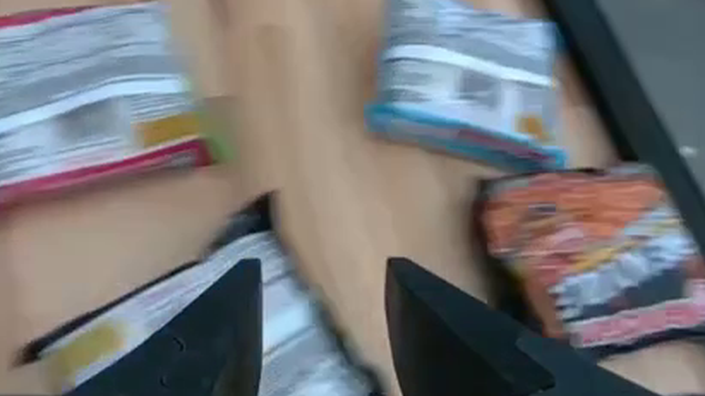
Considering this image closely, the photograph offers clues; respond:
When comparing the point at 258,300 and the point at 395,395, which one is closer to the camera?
the point at 258,300

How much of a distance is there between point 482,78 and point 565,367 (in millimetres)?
306

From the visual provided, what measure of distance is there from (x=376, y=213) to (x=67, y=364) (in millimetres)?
187

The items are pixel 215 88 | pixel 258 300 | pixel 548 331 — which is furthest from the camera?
pixel 215 88

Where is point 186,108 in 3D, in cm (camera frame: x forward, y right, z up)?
(29.7, -9.2, 4.9)

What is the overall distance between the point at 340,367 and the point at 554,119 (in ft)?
0.694

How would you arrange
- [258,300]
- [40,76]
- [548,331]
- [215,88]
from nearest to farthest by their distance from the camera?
[258,300], [40,76], [548,331], [215,88]

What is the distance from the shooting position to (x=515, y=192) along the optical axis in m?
0.338

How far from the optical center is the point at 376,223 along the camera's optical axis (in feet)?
1.108

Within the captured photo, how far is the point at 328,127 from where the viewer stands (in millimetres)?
353

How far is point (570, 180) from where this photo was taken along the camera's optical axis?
1.142 ft

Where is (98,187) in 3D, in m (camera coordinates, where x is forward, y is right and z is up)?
(0.289, -0.138, 0.006)

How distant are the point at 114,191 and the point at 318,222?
4.63 inches

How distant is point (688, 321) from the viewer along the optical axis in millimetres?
333

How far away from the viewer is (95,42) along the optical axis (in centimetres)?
28.7

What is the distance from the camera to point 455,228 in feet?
1.153

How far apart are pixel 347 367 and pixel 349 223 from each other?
0.287ft

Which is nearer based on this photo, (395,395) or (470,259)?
(395,395)

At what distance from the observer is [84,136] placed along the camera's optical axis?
0.277 m

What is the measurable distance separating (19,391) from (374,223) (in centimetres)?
20.8

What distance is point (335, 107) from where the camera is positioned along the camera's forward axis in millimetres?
360

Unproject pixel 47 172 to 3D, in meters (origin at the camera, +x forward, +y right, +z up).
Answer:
(0.265, -0.155, 0.013)

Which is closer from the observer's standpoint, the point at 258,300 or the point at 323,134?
the point at 258,300
